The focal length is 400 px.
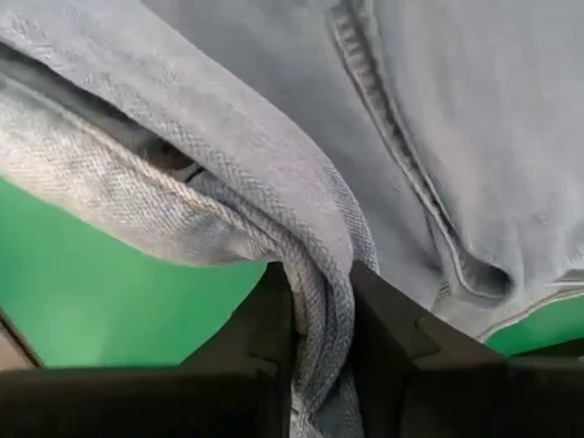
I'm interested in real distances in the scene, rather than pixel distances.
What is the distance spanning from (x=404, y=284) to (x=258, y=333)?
0.645 feet

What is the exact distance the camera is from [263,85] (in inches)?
8.42

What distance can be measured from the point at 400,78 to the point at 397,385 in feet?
0.561

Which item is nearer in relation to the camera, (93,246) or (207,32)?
(207,32)

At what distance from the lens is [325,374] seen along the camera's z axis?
8.9cm

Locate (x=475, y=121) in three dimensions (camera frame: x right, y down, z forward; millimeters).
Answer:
(97, -52, 212)

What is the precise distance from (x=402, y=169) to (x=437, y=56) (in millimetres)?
59

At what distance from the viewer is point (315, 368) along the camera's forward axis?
0.291 feet

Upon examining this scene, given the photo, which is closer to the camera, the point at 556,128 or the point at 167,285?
the point at 556,128

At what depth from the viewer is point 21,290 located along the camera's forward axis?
0.310 m

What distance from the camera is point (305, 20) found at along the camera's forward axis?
199 millimetres

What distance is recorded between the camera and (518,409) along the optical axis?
3.8cm

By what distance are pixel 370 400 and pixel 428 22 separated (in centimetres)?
18.3

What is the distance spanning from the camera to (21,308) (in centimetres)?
31.7

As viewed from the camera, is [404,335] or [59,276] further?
[59,276]

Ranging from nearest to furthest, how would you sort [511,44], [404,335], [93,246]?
1. [404,335]
2. [511,44]
3. [93,246]

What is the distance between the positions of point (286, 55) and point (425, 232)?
0.126 metres

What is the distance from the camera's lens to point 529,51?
20.3 cm

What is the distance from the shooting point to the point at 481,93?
0.208m

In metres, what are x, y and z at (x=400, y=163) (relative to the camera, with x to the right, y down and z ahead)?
(0.059, -0.030, 0.216)

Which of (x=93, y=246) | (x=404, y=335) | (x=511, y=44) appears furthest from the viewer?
(x=93, y=246)

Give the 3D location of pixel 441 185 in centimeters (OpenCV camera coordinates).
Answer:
(8.1, -1.8, 21.8)

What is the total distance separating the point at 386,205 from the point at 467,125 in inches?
2.34
